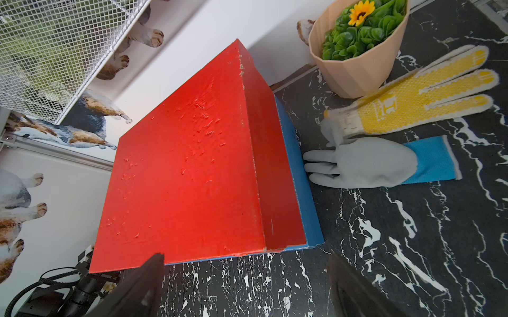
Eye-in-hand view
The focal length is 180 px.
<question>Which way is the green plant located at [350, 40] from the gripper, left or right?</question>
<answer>That's right.</answer>
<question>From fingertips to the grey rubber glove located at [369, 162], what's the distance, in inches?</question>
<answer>It's 11.5 inches.</answer>
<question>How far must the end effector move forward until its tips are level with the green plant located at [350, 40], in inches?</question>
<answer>10.7 inches more.</answer>
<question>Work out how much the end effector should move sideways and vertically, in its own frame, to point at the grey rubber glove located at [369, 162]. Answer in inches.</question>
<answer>Move 8.0 inches right and 1.9 inches down.</answer>
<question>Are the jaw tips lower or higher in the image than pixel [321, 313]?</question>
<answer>The jaw tips are higher in the image.</answer>
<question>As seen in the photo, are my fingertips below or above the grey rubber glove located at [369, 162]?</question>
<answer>The fingertips appear below the grey rubber glove located at [369, 162] in the photo.</answer>
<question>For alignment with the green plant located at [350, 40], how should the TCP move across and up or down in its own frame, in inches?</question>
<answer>Move the gripper 6.3 inches right and 4.8 inches up.</answer>
